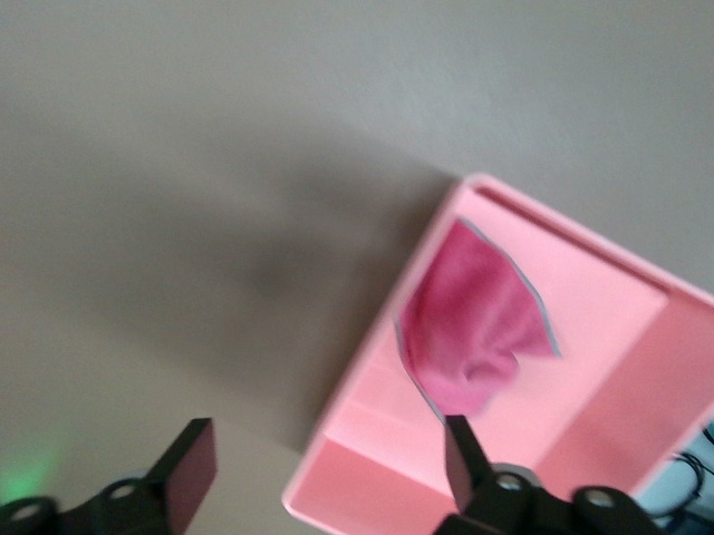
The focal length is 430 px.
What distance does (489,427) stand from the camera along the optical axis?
1.425 ft

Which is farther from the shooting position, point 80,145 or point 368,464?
point 368,464

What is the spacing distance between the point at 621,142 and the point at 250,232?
0.329 metres

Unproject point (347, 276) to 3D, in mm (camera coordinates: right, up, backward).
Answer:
(-11, -7, -406)

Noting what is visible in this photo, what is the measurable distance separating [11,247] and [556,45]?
53.6 centimetres

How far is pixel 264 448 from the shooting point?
0.470 meters

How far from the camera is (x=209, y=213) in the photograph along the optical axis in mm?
402

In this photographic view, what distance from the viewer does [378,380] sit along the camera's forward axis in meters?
0.429

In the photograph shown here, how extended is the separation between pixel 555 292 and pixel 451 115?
0.600 ft

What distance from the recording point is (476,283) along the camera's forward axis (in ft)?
1.225

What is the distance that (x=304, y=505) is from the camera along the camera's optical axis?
37.5 centimetres

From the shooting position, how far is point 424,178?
37.5 cm

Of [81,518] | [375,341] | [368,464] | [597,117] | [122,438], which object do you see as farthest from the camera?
[122,438]

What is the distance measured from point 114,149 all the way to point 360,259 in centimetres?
24.7

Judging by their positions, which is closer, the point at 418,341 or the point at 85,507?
the point at 85,507

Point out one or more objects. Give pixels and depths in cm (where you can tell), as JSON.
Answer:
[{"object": "cloth", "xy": [473, 334], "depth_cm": 37.8}, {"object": "bin", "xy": [368, 368]}]

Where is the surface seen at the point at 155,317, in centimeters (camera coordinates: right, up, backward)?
(-20.8, -4.9, -43.7)

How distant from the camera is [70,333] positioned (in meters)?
0.452
